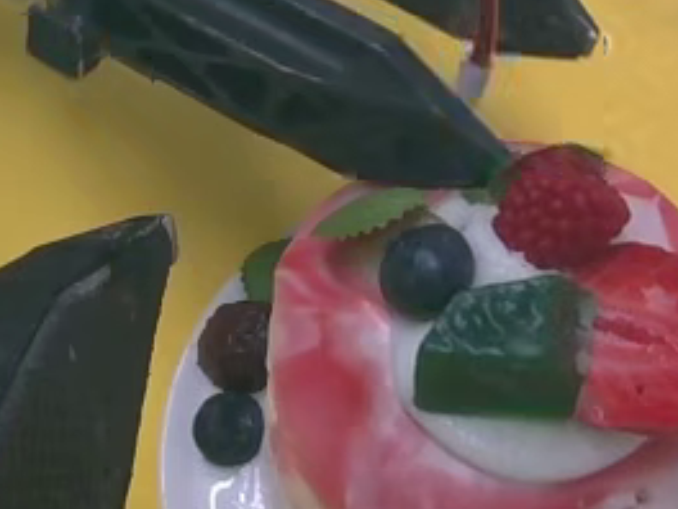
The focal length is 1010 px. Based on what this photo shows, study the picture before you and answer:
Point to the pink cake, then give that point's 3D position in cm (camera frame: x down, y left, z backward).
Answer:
(507, 461), at (2.9, -2.4, -14.7)

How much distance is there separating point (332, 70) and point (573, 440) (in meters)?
0.068

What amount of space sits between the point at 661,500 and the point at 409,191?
0.200 feet

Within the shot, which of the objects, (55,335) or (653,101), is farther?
(653,101)

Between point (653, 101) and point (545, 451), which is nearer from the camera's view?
point (545, 451)

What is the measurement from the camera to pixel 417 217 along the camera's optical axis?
0.161 metres

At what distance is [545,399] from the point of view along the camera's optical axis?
143 millimetres

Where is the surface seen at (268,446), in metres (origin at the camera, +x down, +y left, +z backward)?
(0.036, 0.013, -0.200)

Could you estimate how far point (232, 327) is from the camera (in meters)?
0.200

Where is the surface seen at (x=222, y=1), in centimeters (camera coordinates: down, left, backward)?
(-4.1, 1.9, -16.3)

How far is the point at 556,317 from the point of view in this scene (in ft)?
0.459

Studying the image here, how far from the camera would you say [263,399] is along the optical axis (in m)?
0.203

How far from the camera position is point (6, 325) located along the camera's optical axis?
77 millimetres

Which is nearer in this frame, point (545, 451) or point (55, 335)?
point (55, 335)

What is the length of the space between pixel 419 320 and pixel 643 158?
14.0cm

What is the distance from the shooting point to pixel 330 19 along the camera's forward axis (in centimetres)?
16.0

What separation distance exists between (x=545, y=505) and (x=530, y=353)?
0.024 metres

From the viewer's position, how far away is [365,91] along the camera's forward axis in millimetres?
160
